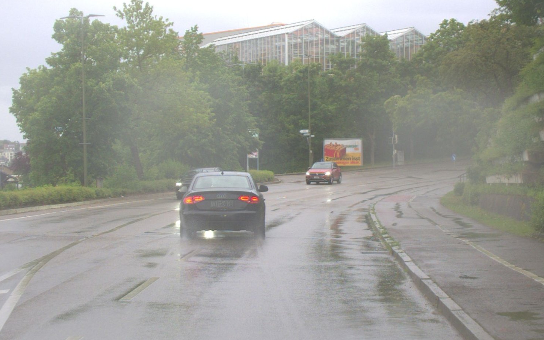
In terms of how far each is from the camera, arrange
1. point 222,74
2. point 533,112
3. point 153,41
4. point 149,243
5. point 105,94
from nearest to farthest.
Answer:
point 149,243
point 533,112
point 105,94
point 153,41
point 222,74

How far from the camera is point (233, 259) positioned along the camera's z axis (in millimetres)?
24903

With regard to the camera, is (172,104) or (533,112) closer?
(533,112)

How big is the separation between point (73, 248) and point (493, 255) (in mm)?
7002

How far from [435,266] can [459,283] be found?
2432 millimetres

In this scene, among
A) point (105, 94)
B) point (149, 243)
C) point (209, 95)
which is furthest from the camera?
point (209, 95)

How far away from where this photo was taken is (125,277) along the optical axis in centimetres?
1602

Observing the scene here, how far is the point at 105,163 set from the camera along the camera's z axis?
191 ft

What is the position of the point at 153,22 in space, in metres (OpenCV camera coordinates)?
(-5.99, -7.40, 63.91)

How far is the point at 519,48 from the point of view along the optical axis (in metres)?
49.7

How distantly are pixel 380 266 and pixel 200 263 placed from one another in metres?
7.11

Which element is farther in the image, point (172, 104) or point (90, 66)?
point (172, 104)

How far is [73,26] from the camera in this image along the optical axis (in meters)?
59.5

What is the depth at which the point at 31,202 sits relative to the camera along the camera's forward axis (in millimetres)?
40839

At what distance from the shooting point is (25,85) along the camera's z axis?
58.5 meters

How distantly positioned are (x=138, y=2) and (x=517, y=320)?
54488 mm

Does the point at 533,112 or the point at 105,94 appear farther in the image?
the point at 105,94

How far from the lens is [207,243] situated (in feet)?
74.8

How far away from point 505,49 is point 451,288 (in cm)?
3738

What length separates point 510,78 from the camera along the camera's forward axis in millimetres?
54059

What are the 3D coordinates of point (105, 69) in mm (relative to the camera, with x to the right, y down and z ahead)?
(-7761, -4655, 58849)

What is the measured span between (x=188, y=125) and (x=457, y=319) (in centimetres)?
6339

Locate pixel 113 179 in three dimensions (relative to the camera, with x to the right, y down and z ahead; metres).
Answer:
(-7.34, 0.45, 58.47)
